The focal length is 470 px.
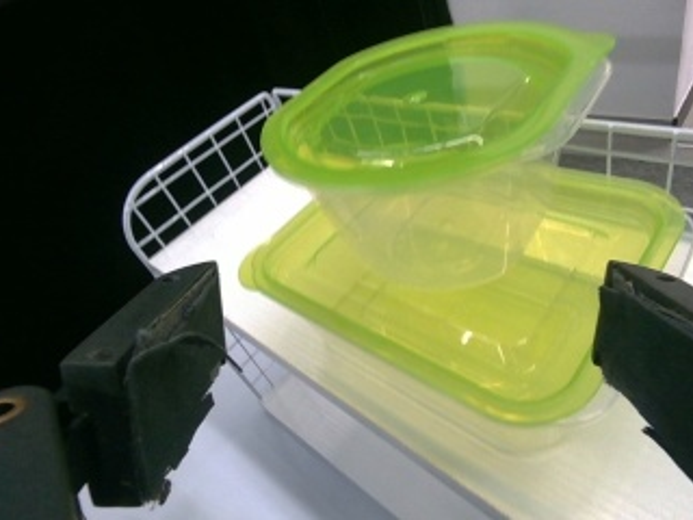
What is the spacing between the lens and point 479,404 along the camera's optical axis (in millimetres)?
129

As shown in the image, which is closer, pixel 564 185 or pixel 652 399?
pixel 652 399

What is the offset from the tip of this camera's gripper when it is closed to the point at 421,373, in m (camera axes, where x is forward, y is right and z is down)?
(0.031, 0.009, 0.028)

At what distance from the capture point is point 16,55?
3.173 feet

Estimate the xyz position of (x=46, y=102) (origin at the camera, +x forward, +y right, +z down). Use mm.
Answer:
(1034, -641, -337)

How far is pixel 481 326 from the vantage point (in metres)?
0.158

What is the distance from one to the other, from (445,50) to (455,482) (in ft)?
0.527

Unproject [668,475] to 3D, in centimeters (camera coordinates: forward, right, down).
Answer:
(14.4, 10.2, 6.9)

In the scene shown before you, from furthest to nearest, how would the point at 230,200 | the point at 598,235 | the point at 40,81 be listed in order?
the point at 40,81 > the point at 230,200 > the point at 598,235

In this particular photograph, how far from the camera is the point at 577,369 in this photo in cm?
12.7

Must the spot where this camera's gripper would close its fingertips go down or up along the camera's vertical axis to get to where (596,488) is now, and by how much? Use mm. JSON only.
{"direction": "down", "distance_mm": 68}

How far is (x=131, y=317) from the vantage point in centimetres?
7.7

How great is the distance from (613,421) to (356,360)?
0.349 ft

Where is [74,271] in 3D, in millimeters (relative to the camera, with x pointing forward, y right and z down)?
(1200, -674, 30)

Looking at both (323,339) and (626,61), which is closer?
(323,339)

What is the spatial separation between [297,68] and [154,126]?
475 millimetres

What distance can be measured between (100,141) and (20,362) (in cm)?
56.8

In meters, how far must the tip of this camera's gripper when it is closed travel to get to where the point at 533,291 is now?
0.074

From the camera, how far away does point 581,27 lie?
143.7 centimetres

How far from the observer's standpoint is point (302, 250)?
21.7 centimetres

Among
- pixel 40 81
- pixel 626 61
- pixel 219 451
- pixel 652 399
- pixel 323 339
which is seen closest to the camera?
pixel 652 399

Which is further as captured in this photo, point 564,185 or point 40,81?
point 40,81

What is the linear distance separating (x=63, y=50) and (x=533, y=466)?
1.204 meters

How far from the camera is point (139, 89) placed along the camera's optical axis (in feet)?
3.812

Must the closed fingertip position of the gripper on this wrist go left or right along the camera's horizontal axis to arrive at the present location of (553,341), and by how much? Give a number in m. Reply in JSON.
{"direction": "right", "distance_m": 0.050}

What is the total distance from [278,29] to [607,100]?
111.1cm

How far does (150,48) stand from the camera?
114.7cm
